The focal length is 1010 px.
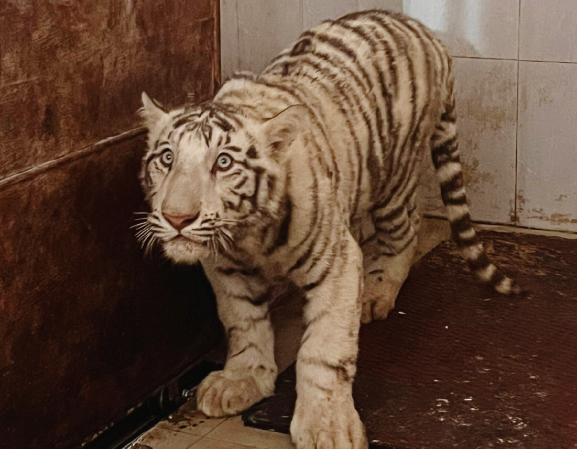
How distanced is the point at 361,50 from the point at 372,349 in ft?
2.77

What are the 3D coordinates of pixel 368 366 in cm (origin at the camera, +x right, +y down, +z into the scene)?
(22, 39, 279)

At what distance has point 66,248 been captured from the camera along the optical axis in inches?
91.6

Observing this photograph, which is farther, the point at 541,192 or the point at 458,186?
the point at 541,192

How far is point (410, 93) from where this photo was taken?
2.89 meters

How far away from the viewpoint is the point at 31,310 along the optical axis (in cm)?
223

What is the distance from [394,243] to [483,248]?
0.29 meters

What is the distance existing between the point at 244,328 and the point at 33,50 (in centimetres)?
93

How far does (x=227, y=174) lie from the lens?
219 centimetres

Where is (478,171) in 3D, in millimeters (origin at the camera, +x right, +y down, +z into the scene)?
(704, -195, 3738)

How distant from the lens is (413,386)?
2.67 m

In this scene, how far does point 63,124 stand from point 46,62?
0.51ft

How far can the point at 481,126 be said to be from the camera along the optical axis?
367 centimetres

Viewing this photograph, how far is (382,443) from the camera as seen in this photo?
2411 millimetres

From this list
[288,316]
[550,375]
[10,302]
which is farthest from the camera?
[288,316]

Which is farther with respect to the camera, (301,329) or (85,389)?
(301,329)

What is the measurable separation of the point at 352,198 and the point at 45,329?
2.85ft

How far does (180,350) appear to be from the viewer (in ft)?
9.42

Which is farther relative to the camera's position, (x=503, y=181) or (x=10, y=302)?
(x=503, y=181)

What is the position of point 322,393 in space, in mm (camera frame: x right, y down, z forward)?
(81, 395, 2360)

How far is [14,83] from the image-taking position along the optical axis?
2112mm

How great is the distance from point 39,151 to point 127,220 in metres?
0.39

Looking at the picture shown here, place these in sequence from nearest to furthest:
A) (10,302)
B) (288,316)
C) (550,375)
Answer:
(10,302)
(550,375)
(288,316)
